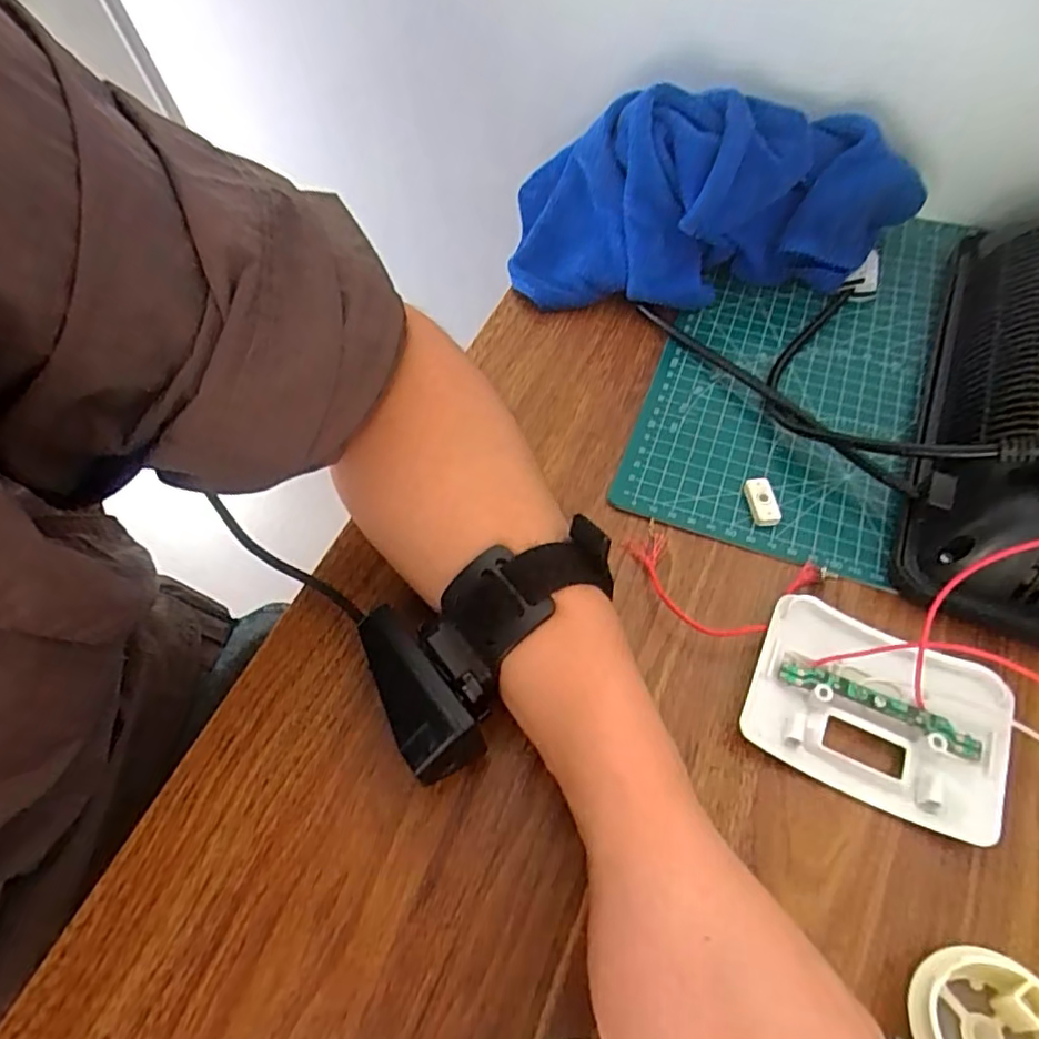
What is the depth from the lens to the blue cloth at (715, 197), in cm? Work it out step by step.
Edge pixels: (518, 197), (926, 197)
True span across the view ~ 24.6 cm
Span in pixels = 926 - 518 = 408 px
Focal length ~ 660 px
Distance from the camera = focal length * true span / span in pixels = 660 * 24.6 / 408 = 39.8 cm
